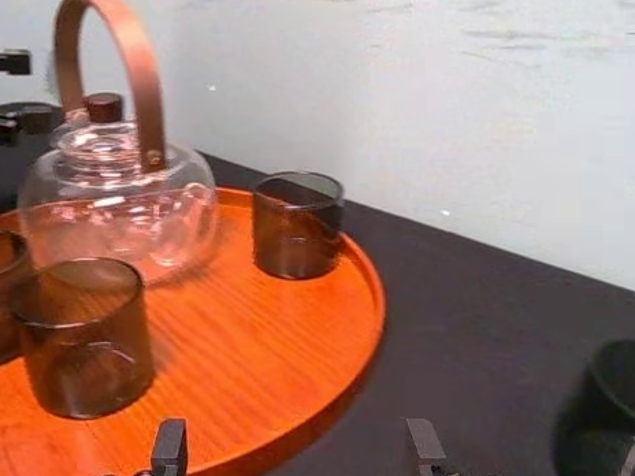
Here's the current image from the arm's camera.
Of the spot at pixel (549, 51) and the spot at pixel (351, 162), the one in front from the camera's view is the spot at pixel (549, 51).
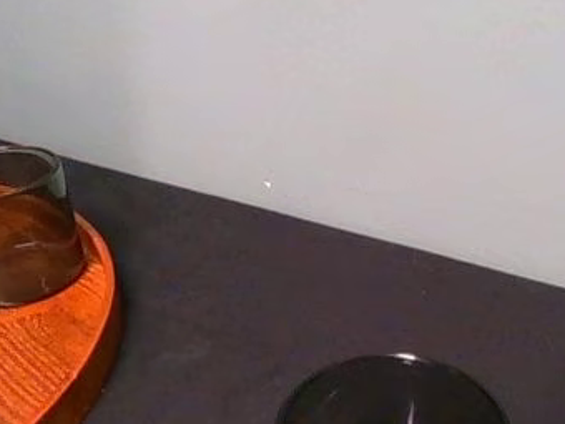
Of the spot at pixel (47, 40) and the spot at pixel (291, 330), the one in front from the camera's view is the spot at pixel (291, 330).
